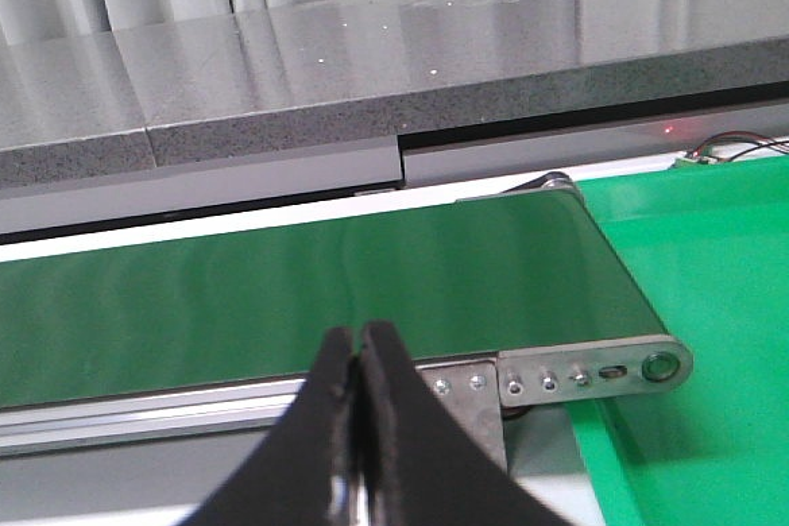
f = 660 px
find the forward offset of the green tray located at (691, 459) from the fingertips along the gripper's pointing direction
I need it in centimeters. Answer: 15.0cm
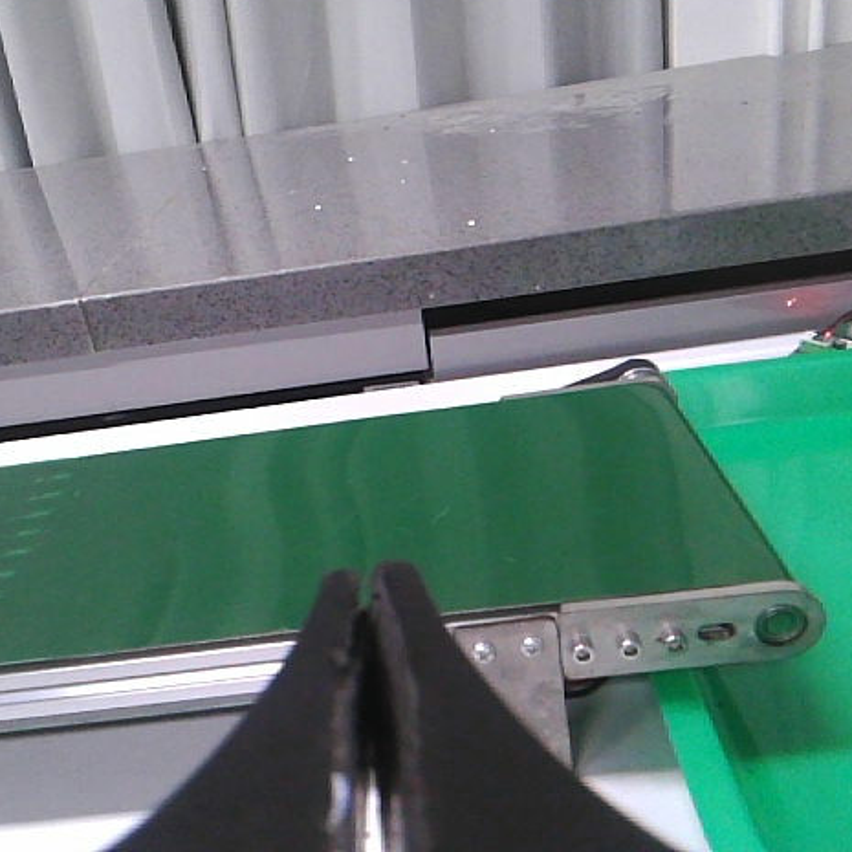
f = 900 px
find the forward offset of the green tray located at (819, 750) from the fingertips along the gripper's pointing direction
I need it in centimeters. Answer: 15.0cm
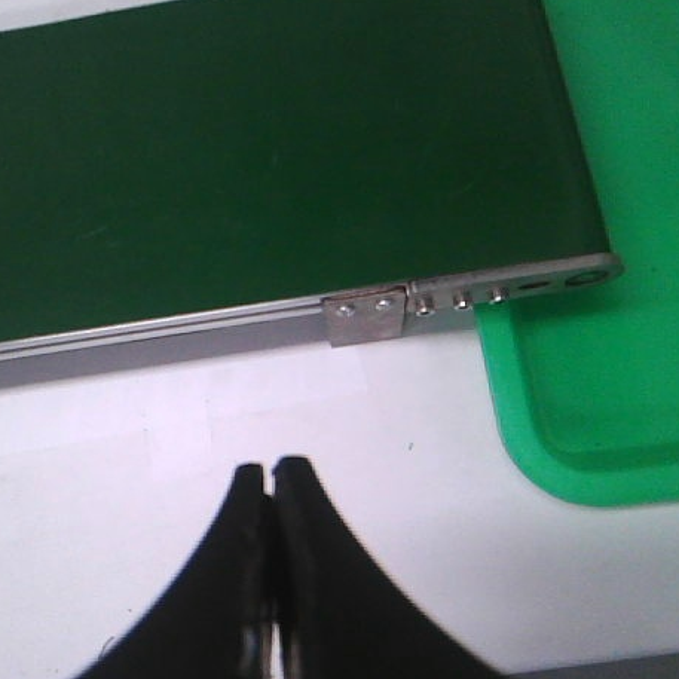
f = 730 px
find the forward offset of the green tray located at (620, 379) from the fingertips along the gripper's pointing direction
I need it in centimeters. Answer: 20.1cm
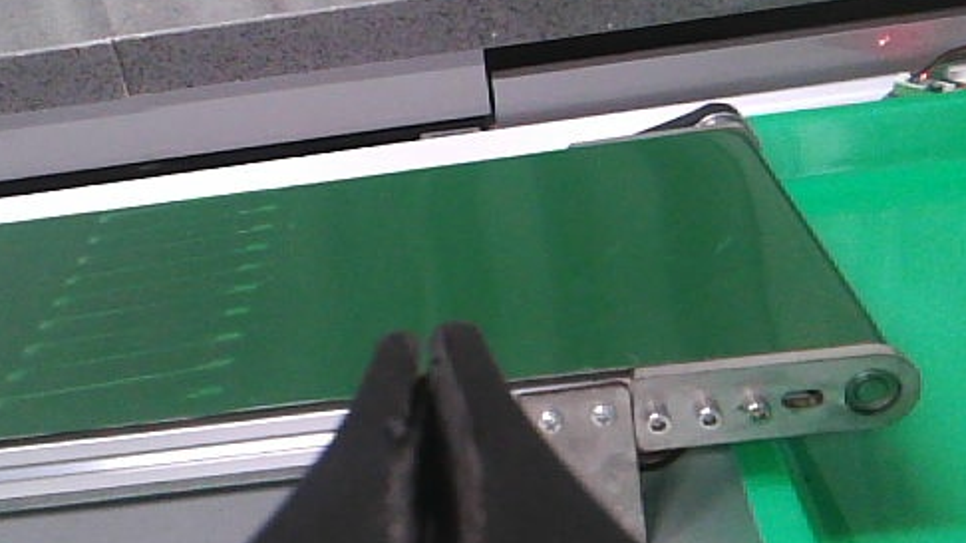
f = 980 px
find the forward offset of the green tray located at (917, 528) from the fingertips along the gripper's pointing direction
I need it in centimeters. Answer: 14.9cm
